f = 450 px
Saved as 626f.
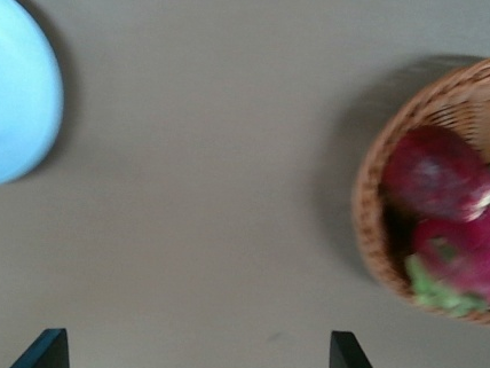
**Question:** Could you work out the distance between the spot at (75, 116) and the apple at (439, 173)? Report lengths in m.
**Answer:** roughly 0.332 metres

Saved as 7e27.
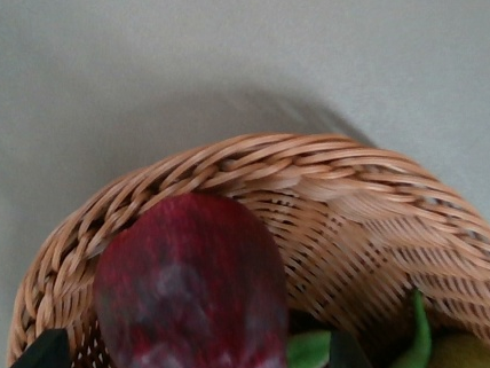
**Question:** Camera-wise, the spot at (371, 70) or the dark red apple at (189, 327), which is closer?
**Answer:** The dark red apple at (189, 327) is nearer.

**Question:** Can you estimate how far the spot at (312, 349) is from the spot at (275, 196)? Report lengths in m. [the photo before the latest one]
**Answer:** The distance is about 0.195 metres.

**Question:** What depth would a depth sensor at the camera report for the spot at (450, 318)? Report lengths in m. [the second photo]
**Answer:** Estimated at 0.249 metres.

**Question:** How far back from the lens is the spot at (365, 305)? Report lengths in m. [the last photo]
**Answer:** The depth is 0.262 metres.

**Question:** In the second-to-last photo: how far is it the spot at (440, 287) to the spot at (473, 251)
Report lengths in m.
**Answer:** Roughly 0.043 metres in a straight line.

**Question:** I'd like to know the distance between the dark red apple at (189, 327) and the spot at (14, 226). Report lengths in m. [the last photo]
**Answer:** Looks like 0.148 metres.

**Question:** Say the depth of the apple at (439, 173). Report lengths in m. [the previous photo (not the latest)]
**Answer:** 0.339 metres.

